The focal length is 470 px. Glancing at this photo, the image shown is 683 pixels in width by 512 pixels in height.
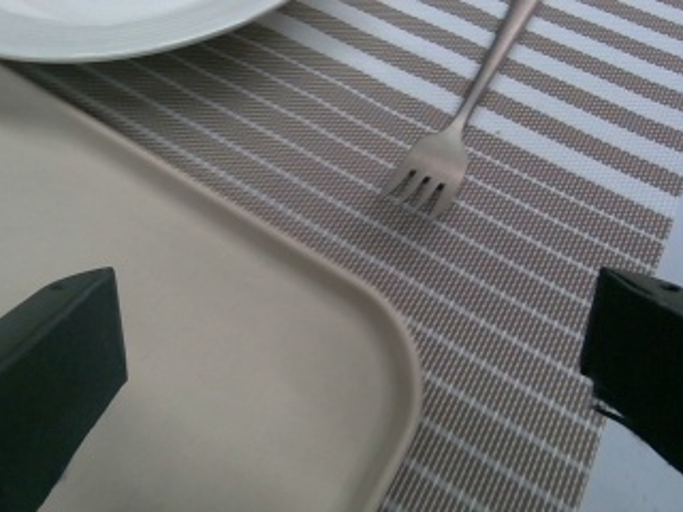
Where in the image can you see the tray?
(208, 353)

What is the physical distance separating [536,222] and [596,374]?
0.090m

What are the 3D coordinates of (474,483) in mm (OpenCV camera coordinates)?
(37, 64, 133)

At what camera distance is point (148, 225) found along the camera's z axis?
6.07 inches

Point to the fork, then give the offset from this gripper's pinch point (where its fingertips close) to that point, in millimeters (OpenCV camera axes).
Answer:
(455, 129), offset (44, -56, 73)

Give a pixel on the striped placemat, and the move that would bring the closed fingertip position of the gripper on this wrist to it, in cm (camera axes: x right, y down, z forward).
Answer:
(541, 246), offset (6.9, -1.0, 5.6)

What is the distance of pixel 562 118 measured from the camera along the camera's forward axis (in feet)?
0.639

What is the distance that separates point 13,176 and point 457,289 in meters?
0.161

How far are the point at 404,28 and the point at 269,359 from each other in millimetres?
158

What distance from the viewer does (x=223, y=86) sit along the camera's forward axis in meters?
0.186

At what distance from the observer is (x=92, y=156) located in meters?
0.163

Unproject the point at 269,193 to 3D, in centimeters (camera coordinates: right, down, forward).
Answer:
(-2.6, -2.3, 16.7)

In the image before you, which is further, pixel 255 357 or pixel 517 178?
pixel 517 178

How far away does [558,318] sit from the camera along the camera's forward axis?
0.517 feet

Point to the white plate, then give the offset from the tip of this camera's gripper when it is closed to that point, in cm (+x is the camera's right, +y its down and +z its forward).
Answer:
(71, 26), offset (-10.0, -9.1, 5.0)

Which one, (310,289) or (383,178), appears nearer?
(310,289)

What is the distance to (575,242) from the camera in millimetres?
171

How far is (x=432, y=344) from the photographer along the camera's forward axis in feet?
0.489

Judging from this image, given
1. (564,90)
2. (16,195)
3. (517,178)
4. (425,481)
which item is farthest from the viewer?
(564,90)

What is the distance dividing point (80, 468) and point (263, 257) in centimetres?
8.0

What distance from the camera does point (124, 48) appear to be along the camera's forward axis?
0.149 m
